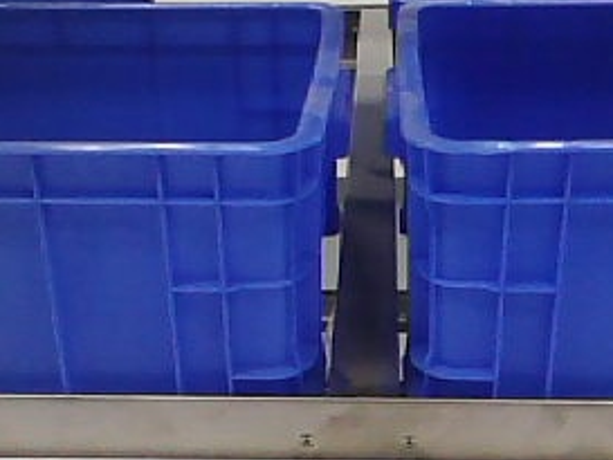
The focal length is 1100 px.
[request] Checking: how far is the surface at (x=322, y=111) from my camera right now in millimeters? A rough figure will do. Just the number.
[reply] 592
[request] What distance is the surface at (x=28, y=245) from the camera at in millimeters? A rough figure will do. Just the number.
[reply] 578
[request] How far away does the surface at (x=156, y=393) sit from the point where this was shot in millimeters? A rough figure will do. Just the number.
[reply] 609
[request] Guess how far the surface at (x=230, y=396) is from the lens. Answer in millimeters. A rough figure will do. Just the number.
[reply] 598
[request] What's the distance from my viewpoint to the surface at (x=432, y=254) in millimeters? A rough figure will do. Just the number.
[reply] 571
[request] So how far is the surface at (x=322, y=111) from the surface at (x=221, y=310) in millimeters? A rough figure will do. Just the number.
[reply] 118
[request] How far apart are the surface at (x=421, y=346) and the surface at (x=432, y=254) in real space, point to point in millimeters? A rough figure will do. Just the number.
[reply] 60
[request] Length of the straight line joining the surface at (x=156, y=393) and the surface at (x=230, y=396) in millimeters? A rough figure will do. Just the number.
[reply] 43
